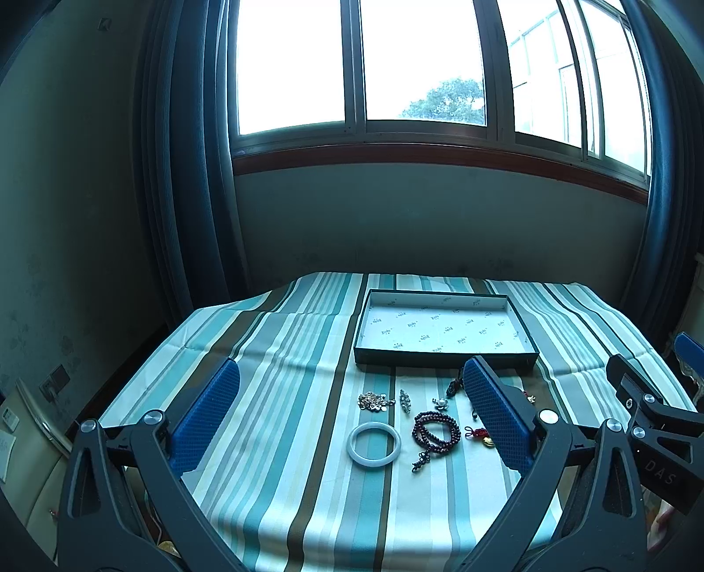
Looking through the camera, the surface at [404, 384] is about 15.8 in away.
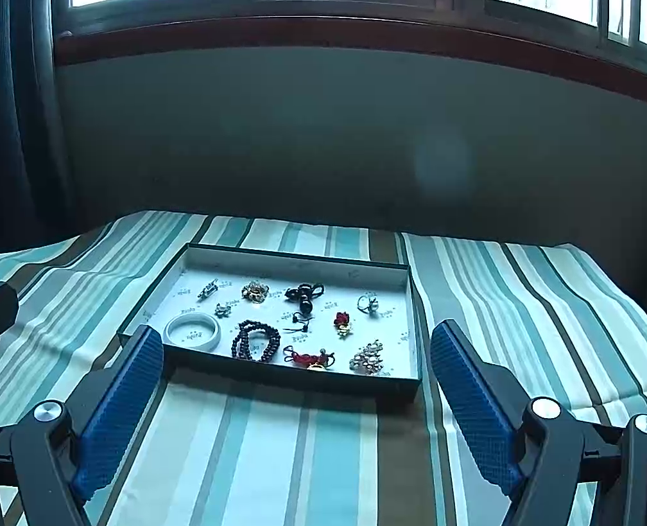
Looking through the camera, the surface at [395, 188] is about 36.7 in away.
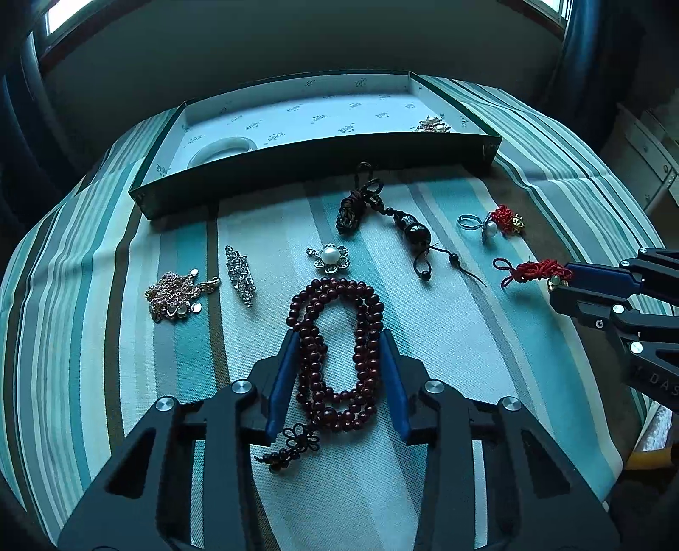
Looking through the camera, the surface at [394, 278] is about 5.8 in away.
